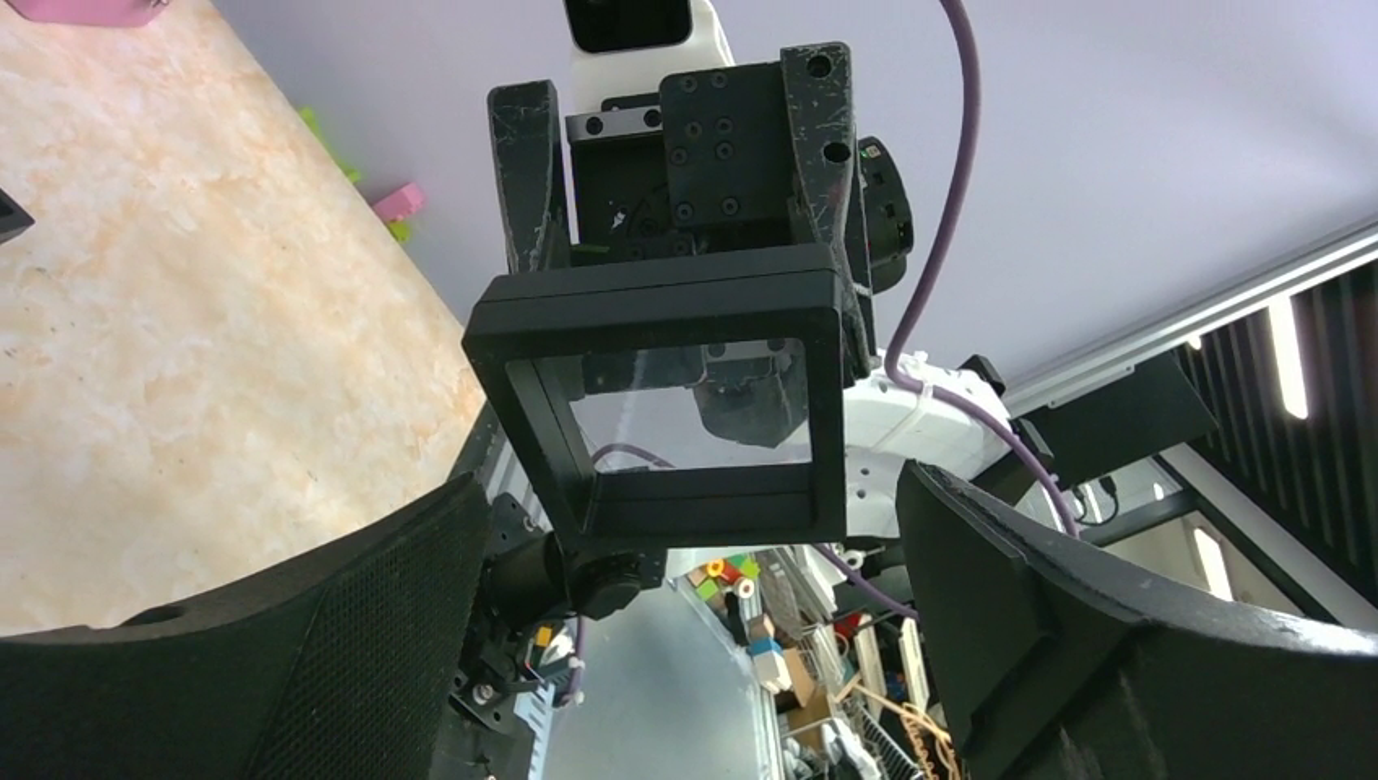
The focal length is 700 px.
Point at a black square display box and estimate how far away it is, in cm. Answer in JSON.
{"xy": [758, 293], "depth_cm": 12.0}
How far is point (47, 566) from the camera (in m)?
0.28
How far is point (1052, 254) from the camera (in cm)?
74.2
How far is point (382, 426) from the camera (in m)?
0.51
